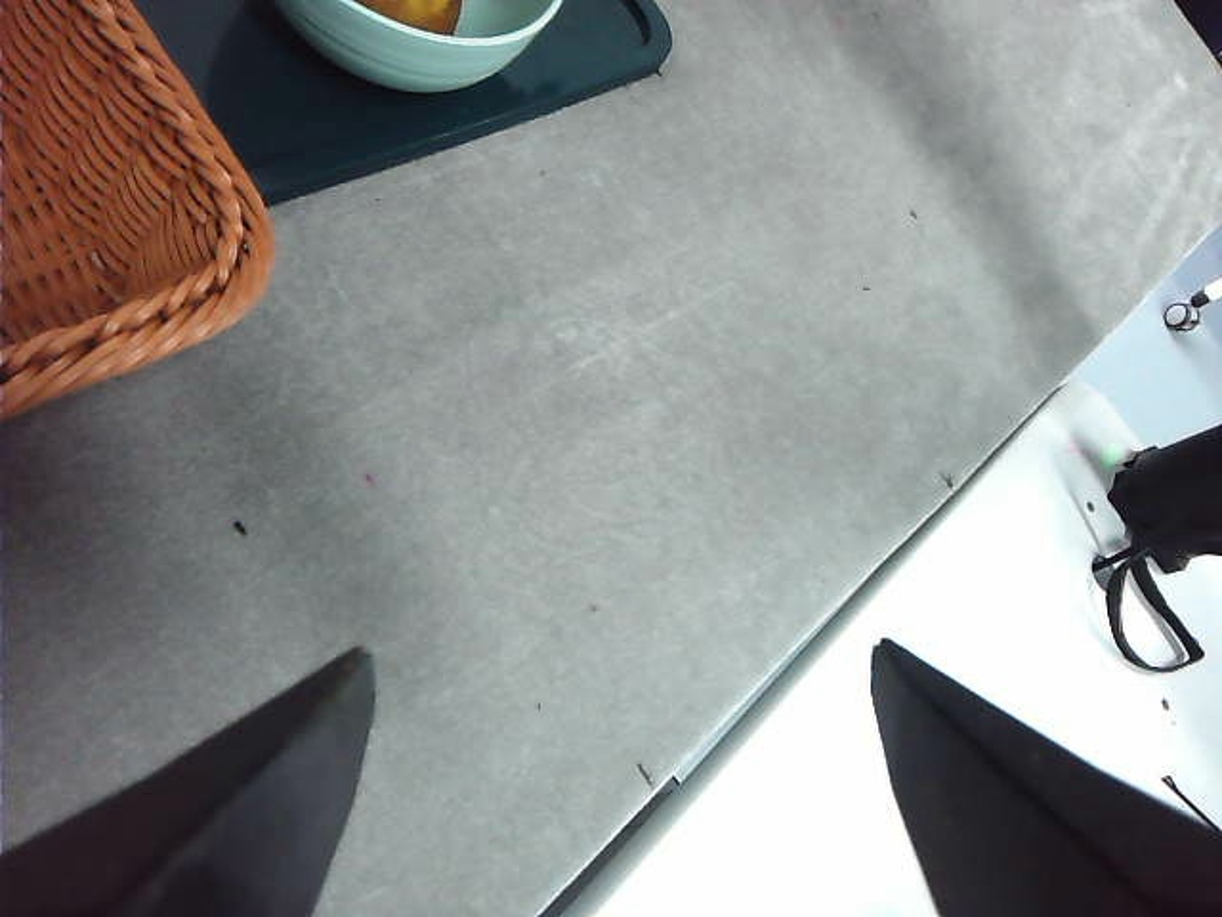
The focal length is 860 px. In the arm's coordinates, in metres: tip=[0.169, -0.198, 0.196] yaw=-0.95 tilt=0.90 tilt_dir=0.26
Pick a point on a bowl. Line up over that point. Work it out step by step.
Bowl: pixel (384, 58)
Going straight down, the gripper lands at: (392, 792)
Gap right in the picture ≈ -0.042 m
Gap up in the picture ≈ 0.240 m
Picture right, in the arm's axes = (cos(yaw), sin(yaw)) = (cos(-0.95), sin(-0.95)) = (0.582, -0.813)
Picture up, in the arm's axes = (-sin(yaw), cos(yaw)) = (0.813, 0.582)
Move = gap right × picture right + gap up × picture up = -0.042 × (0.582, -0.813) + 0.240 × (0.813, 0.582) = (0.171, 0.174) m
Goal = tip + move = (0.169, -0.198) + (0.171, 0.174) = (0.340, -0.024) m
Distance to move = √(0.171² + 0.174²) = 0.244 m
Lined up already (within 0.02 m)? 0.244 ≥ 0.02, so no
